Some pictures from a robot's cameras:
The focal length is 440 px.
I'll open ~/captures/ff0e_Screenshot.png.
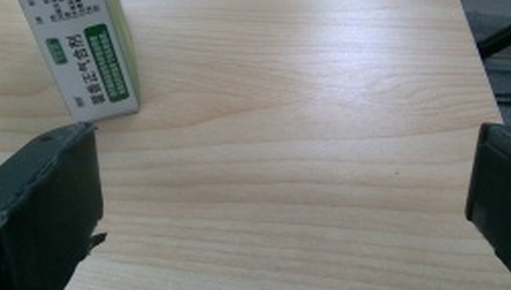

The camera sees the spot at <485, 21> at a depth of 143.5 cm.
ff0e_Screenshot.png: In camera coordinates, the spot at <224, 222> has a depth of 15.1 cm.
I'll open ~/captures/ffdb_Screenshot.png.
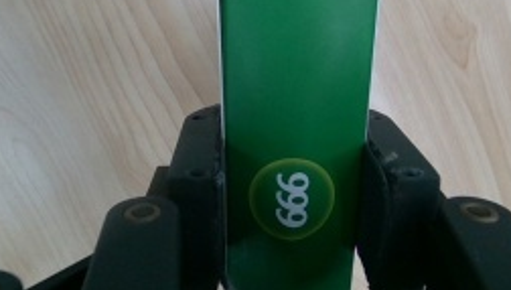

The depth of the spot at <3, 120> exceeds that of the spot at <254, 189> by 17.5 cm.
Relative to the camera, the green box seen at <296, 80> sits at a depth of 8.3 cm.
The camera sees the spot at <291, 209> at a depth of 9.2 cm.
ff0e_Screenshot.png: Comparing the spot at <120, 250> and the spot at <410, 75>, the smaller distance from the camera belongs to the spot at <120, 250>.
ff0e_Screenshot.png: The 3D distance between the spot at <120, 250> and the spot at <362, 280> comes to 7.6 cm.
